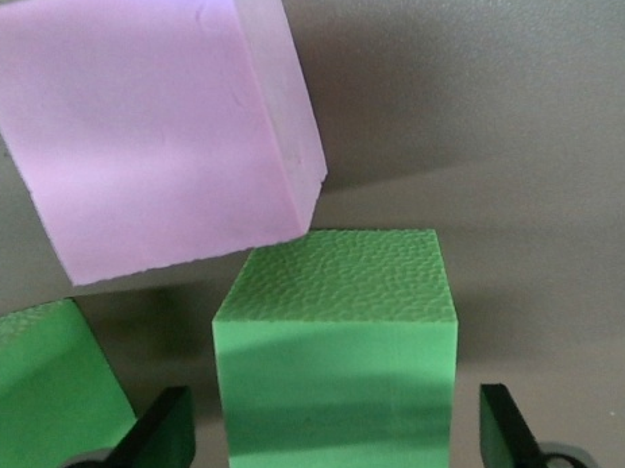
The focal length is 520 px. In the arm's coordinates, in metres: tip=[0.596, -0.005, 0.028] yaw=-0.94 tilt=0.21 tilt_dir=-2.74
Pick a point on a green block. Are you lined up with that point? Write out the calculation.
Green block: pixel (338, 372)
Where the gripper would land: (337, 395)
Offset right in the image ~ 0.003 m
Offset up in the image ~ 0.026 m
Image right, in the arm's axes = (cos(yaw), sin(yaw)) = (cos(-0.94), sin(-0.94)) = (0.590, -0.808)
Image up, in the arm's axes = (-sin(yaw), cos(yaw)) = (0.808, 0.590)
Move = offset right * image right + offset up * image up = 0.003 * (0.590, -0.808) + 0.026 * (0.808, 0.590) = (0.023, 0.013) m
New position = tip + move = (0.596, -0.005) + (0.023, 0.013) = (0.619, 0.008) m
Distance to move = sqrt(0.023**2 + 0.013**2) = 0.026 m
Lined up (within 0.02 m)? 0.026 >= 0.02, so no
